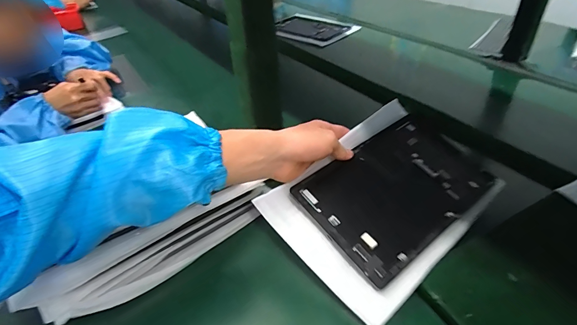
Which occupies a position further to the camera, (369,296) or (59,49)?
(59,49)

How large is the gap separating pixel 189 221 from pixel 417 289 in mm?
268

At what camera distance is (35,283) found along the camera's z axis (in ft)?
1.07

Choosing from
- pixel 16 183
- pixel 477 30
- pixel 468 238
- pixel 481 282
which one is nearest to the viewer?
pixel 16 183

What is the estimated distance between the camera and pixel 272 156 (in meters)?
0.37

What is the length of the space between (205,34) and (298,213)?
1436 millimetres

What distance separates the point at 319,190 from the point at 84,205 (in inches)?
9.94

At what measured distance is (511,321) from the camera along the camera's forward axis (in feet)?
1.08

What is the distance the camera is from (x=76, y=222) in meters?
0.28

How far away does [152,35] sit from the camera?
118.1cm

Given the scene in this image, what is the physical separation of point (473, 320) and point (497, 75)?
2.382 ft

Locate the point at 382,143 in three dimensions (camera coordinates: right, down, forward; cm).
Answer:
(13.2, -2.6, 48.2)

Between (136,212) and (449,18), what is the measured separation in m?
1.38

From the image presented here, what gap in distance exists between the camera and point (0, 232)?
254 millimetres

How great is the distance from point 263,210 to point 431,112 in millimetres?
439

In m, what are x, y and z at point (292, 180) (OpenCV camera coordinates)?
(0.005, 0.022, 0.422)

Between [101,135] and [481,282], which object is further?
[481,282]

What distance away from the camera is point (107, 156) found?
0.29m

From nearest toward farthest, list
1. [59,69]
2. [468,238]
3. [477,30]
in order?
[468,238] < [59,69] < [477,30]

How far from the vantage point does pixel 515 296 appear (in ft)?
1.15

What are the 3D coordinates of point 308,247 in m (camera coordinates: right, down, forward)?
(0.023, 0.097, 0.388)

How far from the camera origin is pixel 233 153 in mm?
357

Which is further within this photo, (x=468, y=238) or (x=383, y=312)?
(x=468, y=238)
